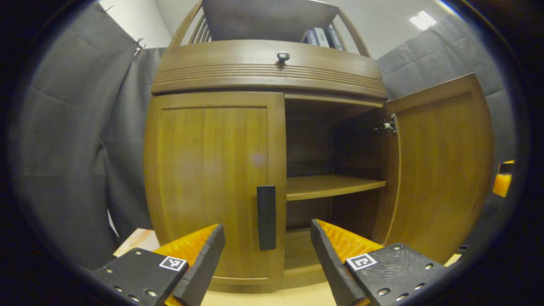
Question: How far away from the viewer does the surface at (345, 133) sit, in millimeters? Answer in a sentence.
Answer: From the lens, the surface at (345, 133) is about 566 millimeters away.

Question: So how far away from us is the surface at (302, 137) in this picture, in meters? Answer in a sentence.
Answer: The z-distance from the camera to the surface at (302, 137) is 0.660 meters.

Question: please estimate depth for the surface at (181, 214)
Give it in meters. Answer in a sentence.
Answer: The surface at (181, 214) sits 0.270 meters from the camera.

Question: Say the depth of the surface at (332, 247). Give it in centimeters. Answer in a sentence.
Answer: The surface at (332, 247) appears at a camera distance of 10.0 centimeters.

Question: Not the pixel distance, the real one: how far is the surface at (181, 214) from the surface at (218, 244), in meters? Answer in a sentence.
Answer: The vector from the surface at (181, 214) to the surface at (218, 244) has a length of 0.191 meters.

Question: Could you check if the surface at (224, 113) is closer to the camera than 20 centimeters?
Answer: nope

